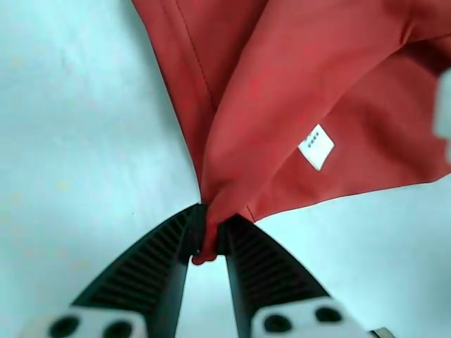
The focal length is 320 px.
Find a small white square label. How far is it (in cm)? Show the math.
Position in the image: (316, 146)
Endpoints: (307, 159), (328, 136)
Size in pixels = √((328 - 307)² + (159 - 136)²) = 31 px
True size ≈ 1.5 cm
Distance = focal length · true size / size in pixels = 320 · 1.5 / 31 = 15.5 cm
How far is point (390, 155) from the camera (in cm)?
16.5
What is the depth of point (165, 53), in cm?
15.8
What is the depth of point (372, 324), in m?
0.217
